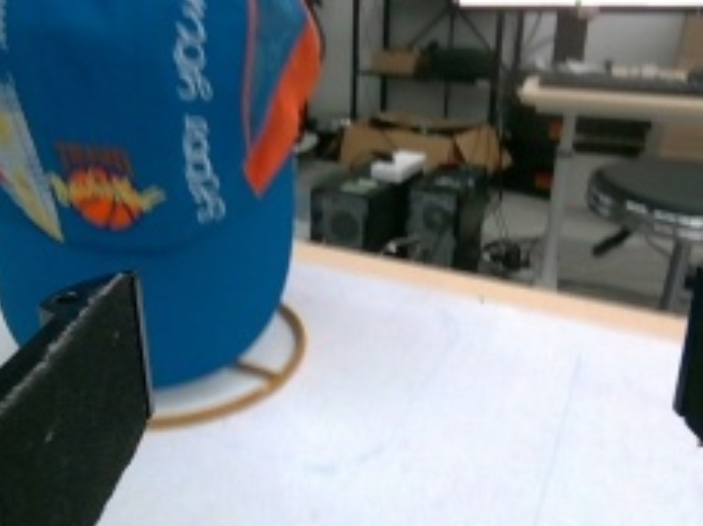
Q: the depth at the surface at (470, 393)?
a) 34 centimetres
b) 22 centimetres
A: a)
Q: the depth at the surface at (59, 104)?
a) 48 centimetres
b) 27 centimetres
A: b)
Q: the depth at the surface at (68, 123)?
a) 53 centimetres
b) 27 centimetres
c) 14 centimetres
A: b)
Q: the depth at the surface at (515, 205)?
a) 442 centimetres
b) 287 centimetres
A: b)
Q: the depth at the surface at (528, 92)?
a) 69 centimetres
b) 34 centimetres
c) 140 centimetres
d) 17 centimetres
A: c)
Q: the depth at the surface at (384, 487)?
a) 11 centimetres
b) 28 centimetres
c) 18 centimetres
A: b)
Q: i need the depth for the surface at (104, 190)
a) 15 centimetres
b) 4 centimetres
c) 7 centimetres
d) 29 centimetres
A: d)
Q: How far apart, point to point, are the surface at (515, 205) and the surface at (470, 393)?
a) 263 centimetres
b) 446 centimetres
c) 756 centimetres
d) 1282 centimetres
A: a)
